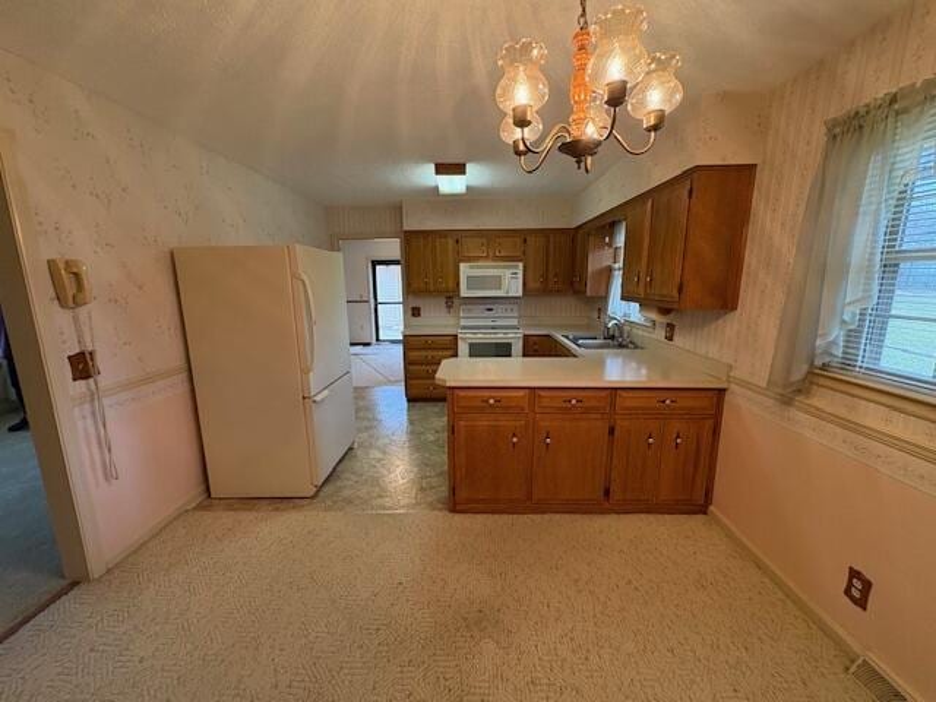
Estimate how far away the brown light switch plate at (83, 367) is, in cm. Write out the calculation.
Edges: (81, 350), (87, 380)
Real size ≈ 15.1 cm
Apparent size = √((87 − 81)² + (380 − 350)²) = 31 px
Focal length ≈ 380 px
Distance from the camera = focal length × real size / apparent size = 380 × 15.1 / 31 = 185.1 cm
